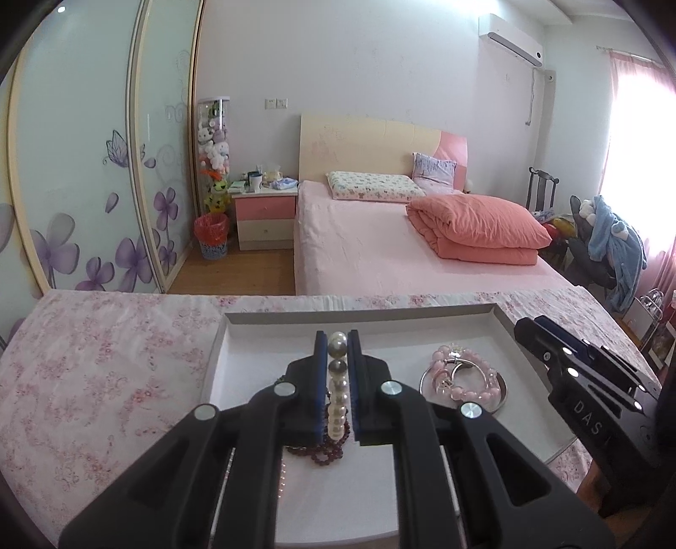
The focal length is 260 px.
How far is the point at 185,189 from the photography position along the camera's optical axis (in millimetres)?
1660

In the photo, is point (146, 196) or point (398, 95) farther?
point (398, 95)

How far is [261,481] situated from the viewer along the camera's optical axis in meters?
0.040

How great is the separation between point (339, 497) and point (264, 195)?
177.2 cm

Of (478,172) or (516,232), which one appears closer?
(516,232)

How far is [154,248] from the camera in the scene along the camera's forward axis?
1.236m

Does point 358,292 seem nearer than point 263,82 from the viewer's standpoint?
Yes

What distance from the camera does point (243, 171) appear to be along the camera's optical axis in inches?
73.75

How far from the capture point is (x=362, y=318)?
0.268m

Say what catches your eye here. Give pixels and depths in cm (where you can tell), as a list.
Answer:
- bedside cabinet (264, 210): 173.9 cm
- pink bead bracelet (464, 390)
- white pearl bracelet (336, 392)
- grey tray (359, 317): 26.7 cm
- silver ring (500, 387)
- pink bed (402, 253): 111.0 cm

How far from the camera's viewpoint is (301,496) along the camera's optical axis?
13.2cm

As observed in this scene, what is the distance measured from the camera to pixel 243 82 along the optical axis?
58.37 inches

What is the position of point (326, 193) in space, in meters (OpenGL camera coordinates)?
(-0.070, 0.564, -1.717)

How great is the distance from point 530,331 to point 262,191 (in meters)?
1.801

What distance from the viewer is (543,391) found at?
0.189m

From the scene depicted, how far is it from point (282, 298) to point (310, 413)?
0.862 ft

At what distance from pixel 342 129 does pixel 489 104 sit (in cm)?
153.5

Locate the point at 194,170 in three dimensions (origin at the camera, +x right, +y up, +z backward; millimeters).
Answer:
(-1139, 841, -1738)
